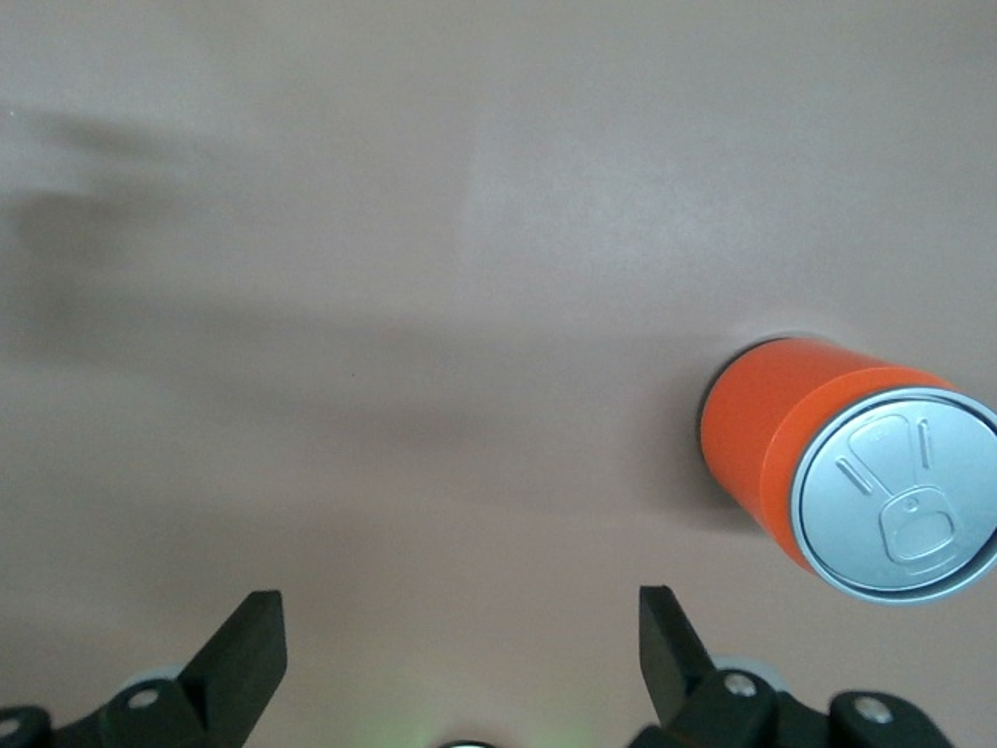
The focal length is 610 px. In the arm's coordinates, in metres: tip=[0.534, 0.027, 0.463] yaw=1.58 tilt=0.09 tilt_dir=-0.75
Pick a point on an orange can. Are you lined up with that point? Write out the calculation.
Orange can: pixel (826, 460)
Going straight down, the gripper lands at: (514, 353)
Error right in the image ≈ 0.227 m
Error up in the image ≈ -0.048 m
Image right, in the arm's axes = (cos(yaw), sin(yaw)) = (cos(1.58), sin(1.58)) = (-0.009, 1.000)
Image up, in the arm's axes = (-sin(yaw), cos(yaw)) = (-1.000, -0.009)
Move = error right · image right + error up · image up = 0.227 · (-0.009, 1.000) + (-0.048) · (-1.000, -0.009) = (0.046, 0.227) m
New position = tip + move = (0.534, 0.027) + (0.046, 0.227) = (0.580, 0.254) m
Distance to move = √(0.046² + 0.227²) = 0.232 m
Lined up (within 0.02 m)? 0.232 ≥ 0.02, so no
